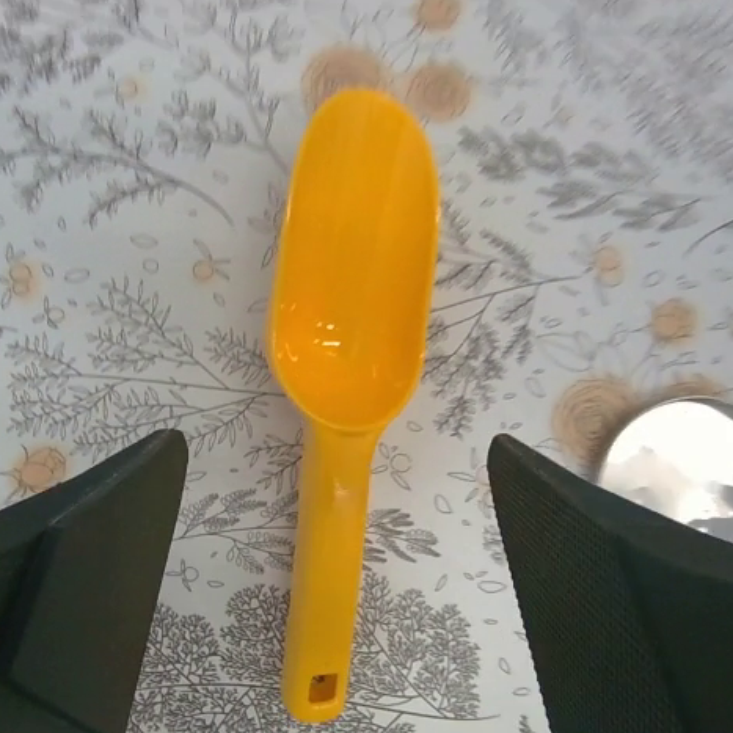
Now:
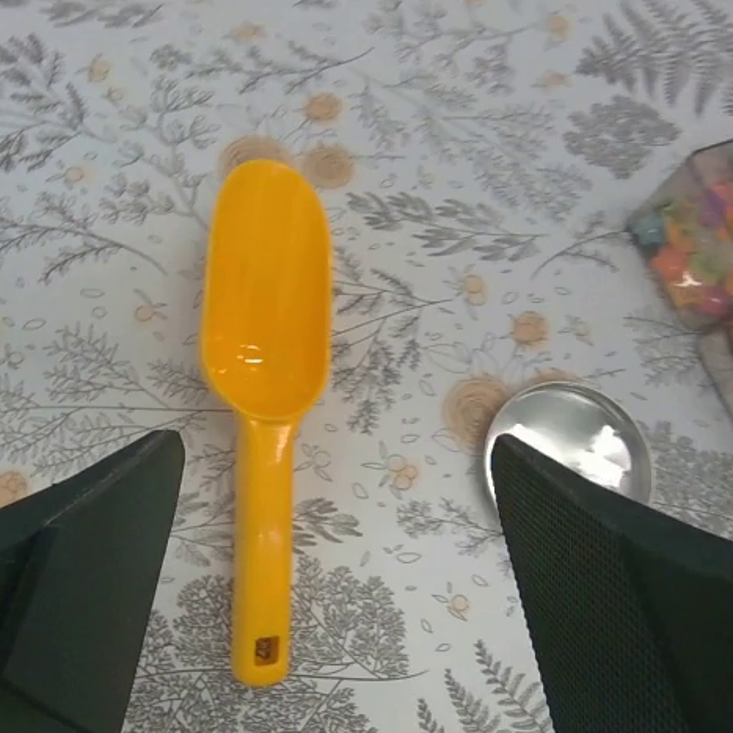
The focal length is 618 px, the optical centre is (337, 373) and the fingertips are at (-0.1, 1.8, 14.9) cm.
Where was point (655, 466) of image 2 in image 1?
out of view
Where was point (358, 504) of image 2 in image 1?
[439, 520]
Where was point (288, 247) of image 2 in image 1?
[387, 210]
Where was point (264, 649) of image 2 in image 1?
[320, 685]
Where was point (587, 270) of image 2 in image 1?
out of view
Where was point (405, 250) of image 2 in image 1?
[527, 208]
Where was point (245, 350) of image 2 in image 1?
[322, 331]
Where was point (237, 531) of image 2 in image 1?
[298, 545]
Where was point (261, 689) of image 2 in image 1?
[313, 723]
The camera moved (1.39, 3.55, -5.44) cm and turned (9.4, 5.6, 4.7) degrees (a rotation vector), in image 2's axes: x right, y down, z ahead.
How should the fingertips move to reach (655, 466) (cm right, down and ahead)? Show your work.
In image 1: out of view, so can't triangulate
Depth ≈ 31.7 cm
Right of the camera ≈ 16.5 cm
Down from the camera ≈ 4.9 cm
From the fingertips = (right, down, depth) − fingertips = (16.5, 4.9, 31.7) − (-0.1, 1.8, 14.9) = (16.6, 3.1, 16.8) cm
Between the fingers? no
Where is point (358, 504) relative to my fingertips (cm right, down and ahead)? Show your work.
In image 1: (439, 520)
Lens distortion: small
Without the rotation = (439, 520) rotated by (-9.4, -5.6, -4.7) degrees = (398, 623)
Disparity in y = 623 − 504 = 119 px
Pixels from centre = 623 − 373 = 250 px
Depth = (focal length × move down − pixels from centre × move ahead) ÷ disparity = (618 × 3.55 − 250 × (-5.44)) ÷ 119 = (2193.9 − (-1360)) ÷ 119 = 3553.9 ÷ 119 = 29.9 cm
Right of the camera = (x − centre x) × depth ÷ focal length = (358 − 337) × 29.9 ÷ 618 = 1.0 cm
Down from the camera = (y − centre y) × depth ÷ focal length = (504 − 373) × 29.9 ÷ 618 = 6.3 cm
From the fingertips = (right, down, depth) − fingertips = (1.0, 6.3, 29.9) − (-0.1, 1.8, 14.9) = (1.1, 4.5, 15.0) cm
Between the fingers? no
